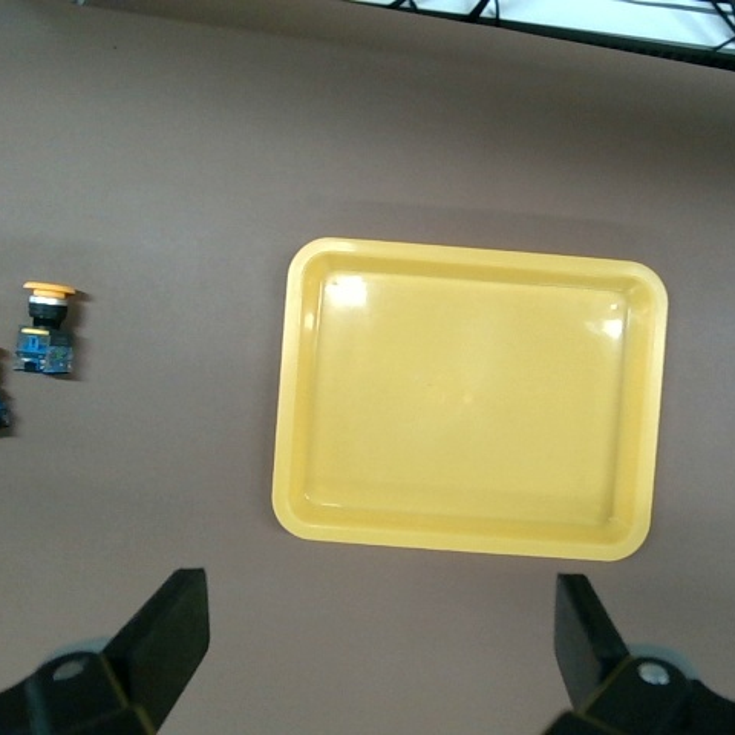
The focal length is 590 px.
Sighting down the gripper, is the yellow tray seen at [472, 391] within 3 centimeters of that line?
No

How much approach distance remains between the fingertips and the yellow tray (cm)? Number only.
38.3

